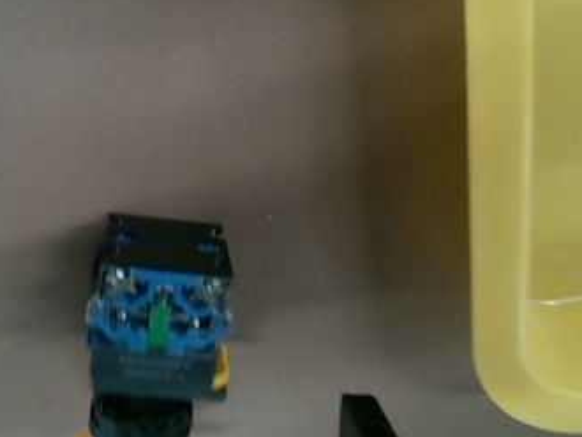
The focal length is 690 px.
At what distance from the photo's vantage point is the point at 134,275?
16.1 centimetres

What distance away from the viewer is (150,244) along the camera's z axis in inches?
6.76

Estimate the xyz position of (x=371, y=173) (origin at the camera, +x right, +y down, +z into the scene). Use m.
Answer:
(0.021, -0.012, 0.188)

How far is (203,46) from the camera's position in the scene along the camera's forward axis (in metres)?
0.165

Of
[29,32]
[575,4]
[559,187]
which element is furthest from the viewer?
[559,187]

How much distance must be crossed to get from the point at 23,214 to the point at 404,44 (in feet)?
0.356

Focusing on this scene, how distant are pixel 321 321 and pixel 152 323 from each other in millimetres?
60

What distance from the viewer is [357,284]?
0.205 m

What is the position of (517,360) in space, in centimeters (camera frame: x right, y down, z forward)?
(5.7, 3.6, 18.8)

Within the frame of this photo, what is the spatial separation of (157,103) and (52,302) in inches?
2.64

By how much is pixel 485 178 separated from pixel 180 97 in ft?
0.245

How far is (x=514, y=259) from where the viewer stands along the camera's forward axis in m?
0.172

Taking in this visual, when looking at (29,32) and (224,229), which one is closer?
(29,32)

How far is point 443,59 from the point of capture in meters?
0.177

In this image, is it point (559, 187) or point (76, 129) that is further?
point (559, 187)

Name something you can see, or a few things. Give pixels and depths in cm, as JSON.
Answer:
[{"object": "yellow-capped button", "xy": [152, 344], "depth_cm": 16.9}]

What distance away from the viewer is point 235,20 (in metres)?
0.163

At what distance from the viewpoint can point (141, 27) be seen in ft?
0.524
